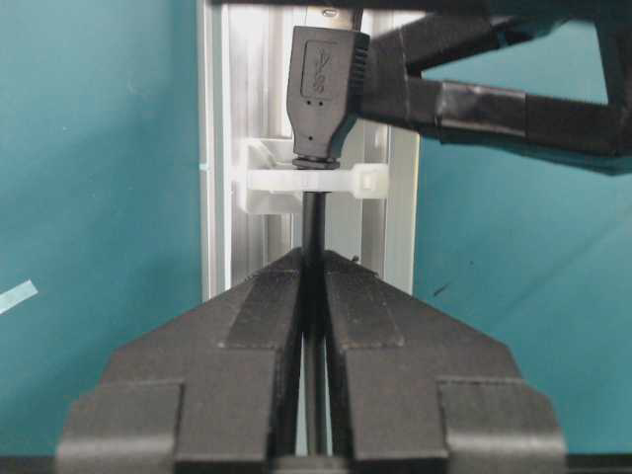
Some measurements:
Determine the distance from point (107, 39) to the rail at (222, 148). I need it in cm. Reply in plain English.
I get 4.4 centimetres.

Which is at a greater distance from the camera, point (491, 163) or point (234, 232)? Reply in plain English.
Probably point (491, 163).

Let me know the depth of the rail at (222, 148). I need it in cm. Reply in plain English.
17.4 centimetres, roughly.

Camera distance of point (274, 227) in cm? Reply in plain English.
I'd estimate 17.9 centimetres.

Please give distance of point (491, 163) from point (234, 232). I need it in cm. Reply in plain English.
Roughly 11.0 centimetres.

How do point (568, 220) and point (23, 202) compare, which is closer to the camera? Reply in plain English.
Point (23, 202), I think.

